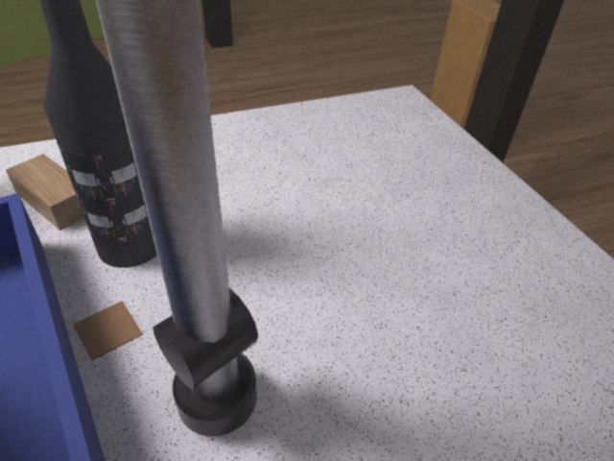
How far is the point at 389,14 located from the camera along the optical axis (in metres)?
3.651

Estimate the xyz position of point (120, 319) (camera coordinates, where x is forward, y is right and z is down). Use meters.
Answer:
(0.487, -0.188, 0.090)

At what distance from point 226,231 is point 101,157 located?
187 mm

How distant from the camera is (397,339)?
48.4 centimetres

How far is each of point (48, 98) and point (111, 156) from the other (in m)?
0.069

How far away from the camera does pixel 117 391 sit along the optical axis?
43.3 cm

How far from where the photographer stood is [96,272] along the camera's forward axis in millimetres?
535

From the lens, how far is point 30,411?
1.354ft

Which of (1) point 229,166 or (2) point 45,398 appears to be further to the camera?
(1) point 229,166

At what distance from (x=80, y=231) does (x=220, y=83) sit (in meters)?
2.310

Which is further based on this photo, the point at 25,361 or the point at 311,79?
the point at 311,79

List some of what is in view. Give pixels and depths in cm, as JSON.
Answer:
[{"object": "tile", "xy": [106, 329], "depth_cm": 47.7}]

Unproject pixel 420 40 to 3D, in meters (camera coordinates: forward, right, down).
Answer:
(3.296, 0.776, -1.294)

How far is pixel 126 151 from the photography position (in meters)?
0.455

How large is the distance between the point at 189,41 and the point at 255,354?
0.330 meters

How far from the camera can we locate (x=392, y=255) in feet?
1.873

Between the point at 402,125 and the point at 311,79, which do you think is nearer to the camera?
the point at 402,125

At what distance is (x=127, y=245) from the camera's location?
52.0cm
